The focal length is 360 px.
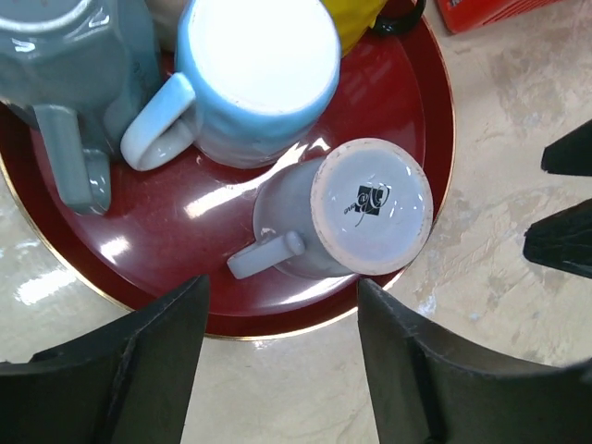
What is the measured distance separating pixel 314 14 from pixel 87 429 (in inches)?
7.30

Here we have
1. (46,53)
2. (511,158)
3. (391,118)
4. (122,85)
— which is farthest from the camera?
(511,158)

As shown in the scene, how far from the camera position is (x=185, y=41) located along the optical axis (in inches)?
6.31

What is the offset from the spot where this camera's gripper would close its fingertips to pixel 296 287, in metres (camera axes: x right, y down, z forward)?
(0.004, 0.020, 0.109)

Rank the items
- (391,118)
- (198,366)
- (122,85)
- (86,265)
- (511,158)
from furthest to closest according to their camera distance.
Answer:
(511,158) → (391,118) → (198,366) → (86,265) → (122,85)

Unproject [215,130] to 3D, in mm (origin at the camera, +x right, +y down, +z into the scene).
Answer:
(-44, -48, 183)

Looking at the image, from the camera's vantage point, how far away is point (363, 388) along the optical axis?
272 millimetres

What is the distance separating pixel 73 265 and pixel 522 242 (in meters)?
0.35

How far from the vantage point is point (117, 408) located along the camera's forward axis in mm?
73

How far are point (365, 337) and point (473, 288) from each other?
0.22 m

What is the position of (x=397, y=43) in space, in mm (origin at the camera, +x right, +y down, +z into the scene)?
(78, -149, 294)

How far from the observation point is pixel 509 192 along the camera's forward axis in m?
0.32

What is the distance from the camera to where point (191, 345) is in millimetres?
121

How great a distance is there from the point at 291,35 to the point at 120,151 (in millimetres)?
117

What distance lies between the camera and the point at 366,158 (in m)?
0.17

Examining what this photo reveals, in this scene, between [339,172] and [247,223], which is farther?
[247,223]

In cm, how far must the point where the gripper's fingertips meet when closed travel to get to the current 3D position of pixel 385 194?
7.1

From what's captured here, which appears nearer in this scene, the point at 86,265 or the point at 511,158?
the point at 86,265

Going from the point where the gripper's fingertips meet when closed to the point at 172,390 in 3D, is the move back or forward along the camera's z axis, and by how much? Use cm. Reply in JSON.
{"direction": "back", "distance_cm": 4.4}

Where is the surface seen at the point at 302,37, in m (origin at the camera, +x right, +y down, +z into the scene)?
(0.000, -0.091, 0.173)

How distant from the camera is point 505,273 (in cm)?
31.6

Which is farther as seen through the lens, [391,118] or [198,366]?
[391,118]

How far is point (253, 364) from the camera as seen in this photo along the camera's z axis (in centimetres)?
25.0

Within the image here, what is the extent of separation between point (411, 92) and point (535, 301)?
21.8 centimetres

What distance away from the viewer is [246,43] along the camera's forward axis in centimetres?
16.6

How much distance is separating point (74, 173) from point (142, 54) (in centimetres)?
6.3

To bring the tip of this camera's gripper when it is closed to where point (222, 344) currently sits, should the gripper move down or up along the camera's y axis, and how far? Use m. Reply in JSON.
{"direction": "down", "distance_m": 0.057}
